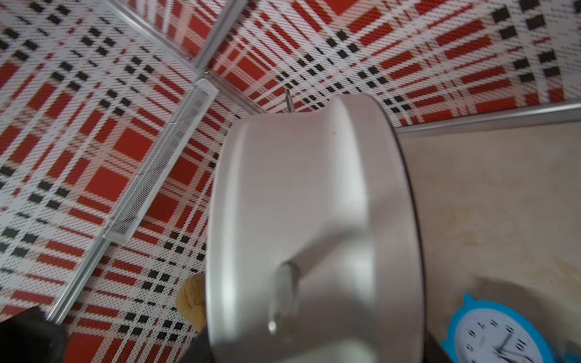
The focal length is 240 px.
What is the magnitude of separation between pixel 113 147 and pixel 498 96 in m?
0.918

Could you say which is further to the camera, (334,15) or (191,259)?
(191,259)

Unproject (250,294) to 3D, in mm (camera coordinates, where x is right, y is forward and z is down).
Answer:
(-9, 61, 25)

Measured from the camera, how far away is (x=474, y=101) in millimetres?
465

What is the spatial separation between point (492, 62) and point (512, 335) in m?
0.380

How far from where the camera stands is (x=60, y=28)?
62.3 cm

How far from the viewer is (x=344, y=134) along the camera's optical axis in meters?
0.069

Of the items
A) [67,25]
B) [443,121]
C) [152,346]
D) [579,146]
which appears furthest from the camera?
[152,346]

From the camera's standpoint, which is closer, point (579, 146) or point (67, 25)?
point (579, 146)

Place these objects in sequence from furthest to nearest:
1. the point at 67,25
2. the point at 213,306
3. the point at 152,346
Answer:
the point at 152,346 → the point at 67,25 → the point at 213,306

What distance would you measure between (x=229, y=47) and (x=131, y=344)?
2.643ft

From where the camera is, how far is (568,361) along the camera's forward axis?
242 mm

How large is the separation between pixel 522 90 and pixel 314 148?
0.543 metres

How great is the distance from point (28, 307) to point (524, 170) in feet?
3.437

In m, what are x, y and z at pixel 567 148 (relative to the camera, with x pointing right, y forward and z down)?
(0.403, 0.321, -0.045)

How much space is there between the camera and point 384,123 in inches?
2.72

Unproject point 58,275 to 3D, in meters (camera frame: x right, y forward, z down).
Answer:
(-0.560, 0.644, 0.210)

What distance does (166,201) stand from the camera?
756mm

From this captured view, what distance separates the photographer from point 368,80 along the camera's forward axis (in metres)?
0.538

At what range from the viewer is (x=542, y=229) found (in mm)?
309

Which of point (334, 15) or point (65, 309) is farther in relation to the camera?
point (65, 309)

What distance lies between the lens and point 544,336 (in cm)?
27.5

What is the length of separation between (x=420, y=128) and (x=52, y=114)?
903mm
